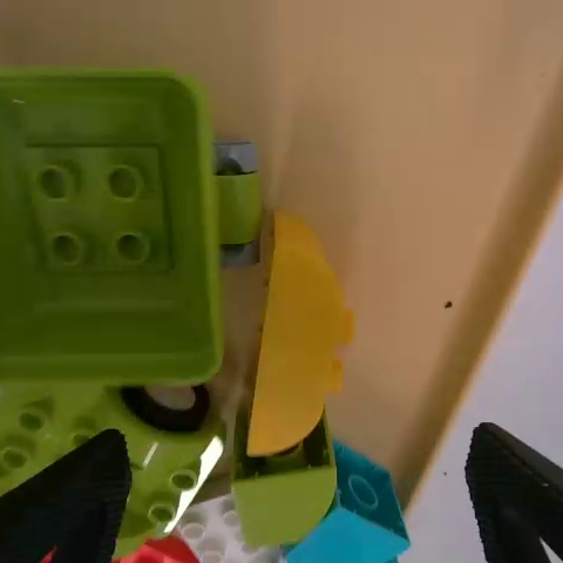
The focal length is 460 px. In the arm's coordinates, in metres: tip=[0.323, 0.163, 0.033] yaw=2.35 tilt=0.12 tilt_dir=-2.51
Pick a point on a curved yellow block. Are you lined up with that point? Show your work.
Curved yellow block: at (306, 321)
Where the gripper would land: (297, 376)
Gap right in the picture ~ 0.003 m
Gap up in the picture ~ 0.016 m
Picture right, in the arm's axes = (cos(yaw), sin(yaw)) = (cos(2.35), sin(2.35)) = (-0.703, 0.711)
Picture up, in the arm's axes = (-sin(yaw), cos(yaw)) = (-0.711, -0.703)
Move = gap right * picture right + gap up * picture up = 0.003 * (-0.703, 0.711) + 0.016 * (-0.711, -0.703) = (-0.013, -0.009) m
New position = tip + move = (0.323, 0.163) + (-0.013, -0.009) = (0.310, 0.154) m
Distance to move = sqrt((-0.013)**2 + (-0.009)**2) = 0.016 m
Lined up (within 0.02 m)? 0.016 < 0.02, so yes
